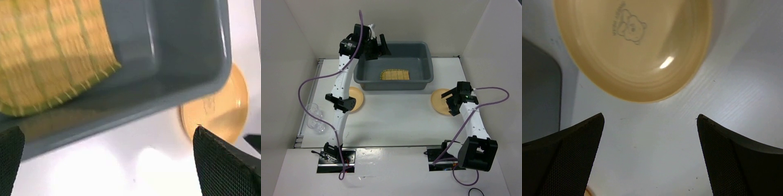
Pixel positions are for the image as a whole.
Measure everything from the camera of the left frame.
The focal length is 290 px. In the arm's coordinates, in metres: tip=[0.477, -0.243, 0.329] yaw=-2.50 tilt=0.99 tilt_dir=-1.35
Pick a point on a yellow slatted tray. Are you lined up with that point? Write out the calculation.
Yellow slatted tray: pixel (37, 45)
Spot straight below the gripper: (4, 106)
Error right in the image ≈ 0.044 m
Error up in the image ≈ 0.084 m
Image right, in the arm's axes = (cos(yaw), sin(yaw)) = (cos(-2.50), sin(-2.50)) = (-0.801, -0.598)
Image up, in the arm's axes = (-sin(yaw), cos(yaw)) = (0.598, -0.801)
Move = error right · image right + error up · image up = 0.044 · (-0.801, -0.598) + 0.084 · (0.598, -0.801) = (0.015, -0.094) m
Target = tip + move = (0.477, -0.243) + (0.015, -0.094) = (0.492, -0.337) m
Length of the move = √(0.015² + (-0.094)²) = 0.095 m
Lined up (within 0.02 m)? 0.095 ≥ 0.02, so no
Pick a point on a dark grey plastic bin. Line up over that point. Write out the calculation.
Dark grey plastic bin: pixel (178, 4)
Spot straight below the gripper: (4, 106)
Error right in the image ≈ 0.259 m
Error up in the image ≈ 0.163 m
Image right, in the arm's axes = (cos(yaw), sin(yaw)) = (cos(-2.50), sin(-2.50)) = (-0.801, -0.598)
Image up, in the arm's axes = (-sin(yaw), cos(yaw)) = (0.598, -0.801)
Move = error right · image right + error up · image up = 0.259 · (-0.801, -0.598) + 0.163 · (0.598, -0.801) = (-0.110, -0.285) m
Target = tip + move = (0.477, -0.243) + (-0.110, -0.285) = (0.367, -0.528) m
Length of the move = √((-0.110)² + (-0.285)²) = 0.305 m
Lined up before the move (within 0.02 m)? 0.305 ≥ 0.02, so no
